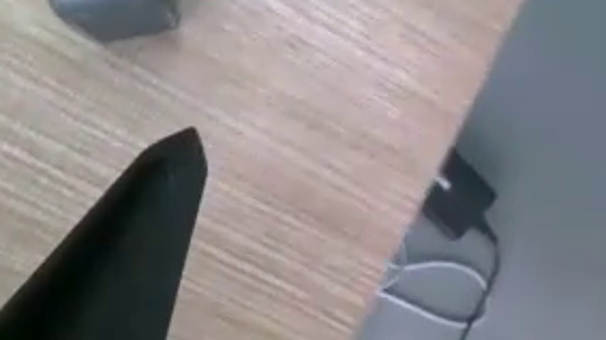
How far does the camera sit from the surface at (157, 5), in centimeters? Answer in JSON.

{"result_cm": 26.2}

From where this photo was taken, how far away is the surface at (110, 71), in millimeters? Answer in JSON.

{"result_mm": 287}

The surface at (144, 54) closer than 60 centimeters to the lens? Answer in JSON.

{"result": true}

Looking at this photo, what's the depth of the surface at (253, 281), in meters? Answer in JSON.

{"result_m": 0.290}

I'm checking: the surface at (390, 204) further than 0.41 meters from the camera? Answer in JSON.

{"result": false}

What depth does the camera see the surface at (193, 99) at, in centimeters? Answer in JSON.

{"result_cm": 29.0}

